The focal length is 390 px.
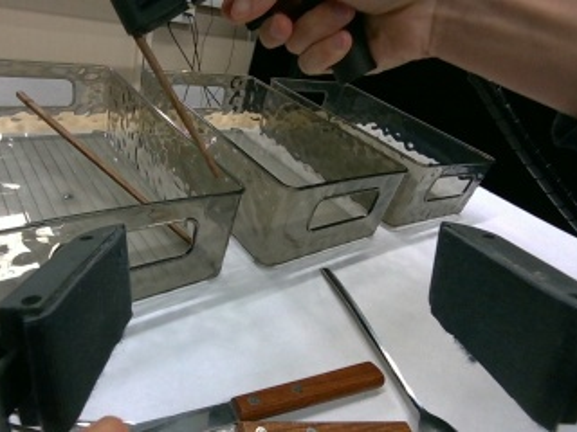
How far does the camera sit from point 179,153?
1.007 feet

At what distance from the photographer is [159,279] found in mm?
246

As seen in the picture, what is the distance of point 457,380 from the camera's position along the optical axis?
274 millimetres

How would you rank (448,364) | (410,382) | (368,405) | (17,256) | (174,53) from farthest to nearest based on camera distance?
(174,53)
(448,364)
(410,382)
(368,405)
(17,256)

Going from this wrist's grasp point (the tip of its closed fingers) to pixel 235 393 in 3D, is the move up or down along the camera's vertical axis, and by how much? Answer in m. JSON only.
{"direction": "down", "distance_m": 0.091}

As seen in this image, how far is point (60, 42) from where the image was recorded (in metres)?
1.202

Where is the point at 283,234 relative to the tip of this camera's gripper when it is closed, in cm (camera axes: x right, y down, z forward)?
(-0.3, 0.7, 18.6)

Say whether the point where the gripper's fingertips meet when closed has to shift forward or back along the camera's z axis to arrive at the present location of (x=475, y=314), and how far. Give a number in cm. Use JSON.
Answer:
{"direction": "back", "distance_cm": 2.5}

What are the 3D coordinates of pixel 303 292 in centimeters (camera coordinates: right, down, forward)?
(1.1, 5.9, 30.4)

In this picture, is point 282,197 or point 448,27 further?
point 282,197

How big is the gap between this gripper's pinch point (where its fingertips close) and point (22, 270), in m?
0.145

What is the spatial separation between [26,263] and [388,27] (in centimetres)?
22.0

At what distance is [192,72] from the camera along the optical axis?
466mm

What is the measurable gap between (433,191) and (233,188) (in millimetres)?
254

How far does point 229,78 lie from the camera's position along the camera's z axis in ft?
1.646

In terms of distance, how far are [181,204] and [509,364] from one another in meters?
0.178

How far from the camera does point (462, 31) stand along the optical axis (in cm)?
20.7

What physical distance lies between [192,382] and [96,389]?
0.163ft

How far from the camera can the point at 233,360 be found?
233 millimetres

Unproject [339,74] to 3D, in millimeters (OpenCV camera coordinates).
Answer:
(29, -81, 226)

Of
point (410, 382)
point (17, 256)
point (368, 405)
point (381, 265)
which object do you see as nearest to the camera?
point (17, 256)

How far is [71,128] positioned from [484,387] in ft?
1.451

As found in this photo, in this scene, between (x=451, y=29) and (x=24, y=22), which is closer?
(x=451, y=29)

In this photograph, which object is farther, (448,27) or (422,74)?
(422,74)

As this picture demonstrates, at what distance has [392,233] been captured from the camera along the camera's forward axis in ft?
1.392

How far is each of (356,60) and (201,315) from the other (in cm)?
18.2

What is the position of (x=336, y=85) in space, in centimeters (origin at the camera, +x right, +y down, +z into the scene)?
(7.2, -20.3, 61.6)
